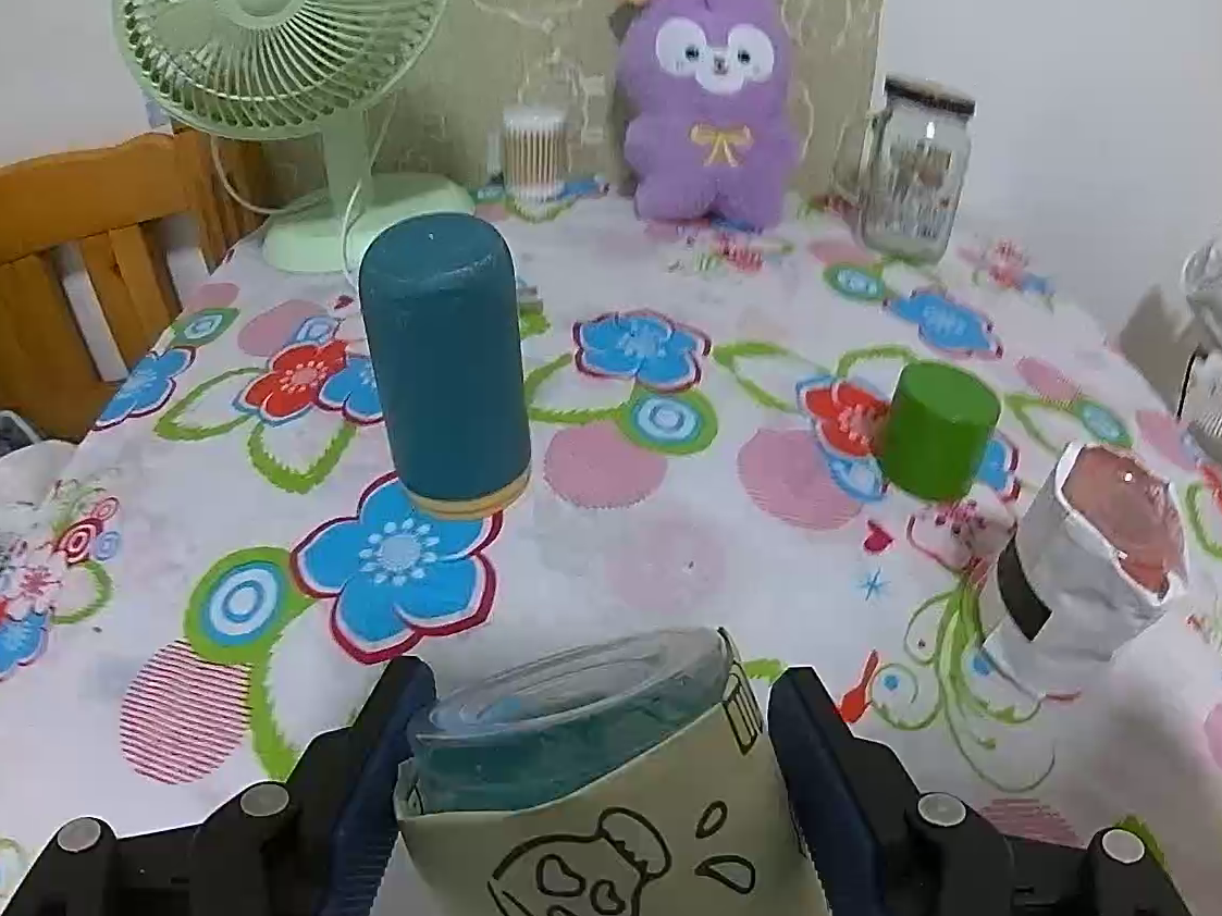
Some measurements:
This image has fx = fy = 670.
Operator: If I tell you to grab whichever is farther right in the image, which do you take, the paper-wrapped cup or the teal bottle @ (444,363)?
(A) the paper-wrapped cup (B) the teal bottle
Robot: (A)
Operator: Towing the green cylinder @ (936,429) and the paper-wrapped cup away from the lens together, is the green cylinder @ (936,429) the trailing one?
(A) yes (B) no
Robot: (B)
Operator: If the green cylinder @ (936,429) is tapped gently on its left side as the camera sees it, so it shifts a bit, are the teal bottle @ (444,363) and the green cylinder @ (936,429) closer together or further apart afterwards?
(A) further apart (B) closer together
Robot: (A)
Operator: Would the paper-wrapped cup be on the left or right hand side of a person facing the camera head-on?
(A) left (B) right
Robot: (A)
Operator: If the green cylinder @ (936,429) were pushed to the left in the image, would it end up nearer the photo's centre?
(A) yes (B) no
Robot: (A)
